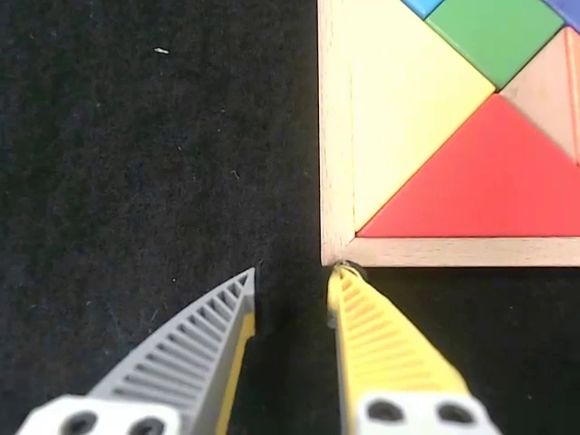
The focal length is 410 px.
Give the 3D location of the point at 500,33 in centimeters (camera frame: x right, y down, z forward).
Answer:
(7.6, -6.2, 14.3)

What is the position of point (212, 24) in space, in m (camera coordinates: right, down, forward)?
(-0.024, -0.067, 0.147)

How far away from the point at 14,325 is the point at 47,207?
0.132 ft

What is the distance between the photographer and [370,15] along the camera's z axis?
0.14 m

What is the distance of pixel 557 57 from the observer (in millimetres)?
141

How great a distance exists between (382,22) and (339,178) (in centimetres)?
5.7

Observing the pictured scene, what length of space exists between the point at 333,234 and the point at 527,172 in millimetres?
67

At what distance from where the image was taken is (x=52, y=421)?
2.78 inches

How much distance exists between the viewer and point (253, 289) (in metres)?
0.12

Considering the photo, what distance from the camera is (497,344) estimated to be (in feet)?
0.44

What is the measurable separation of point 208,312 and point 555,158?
0.400 feet

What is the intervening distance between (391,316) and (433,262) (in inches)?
1.73

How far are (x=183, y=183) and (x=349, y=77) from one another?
67mm

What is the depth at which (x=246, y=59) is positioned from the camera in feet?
0.48

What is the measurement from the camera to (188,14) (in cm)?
14.8

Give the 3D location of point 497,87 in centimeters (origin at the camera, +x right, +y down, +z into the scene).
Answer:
(7.4, -4.3, 14.1)

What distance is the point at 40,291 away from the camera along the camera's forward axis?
5.39 inches

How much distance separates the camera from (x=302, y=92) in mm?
144
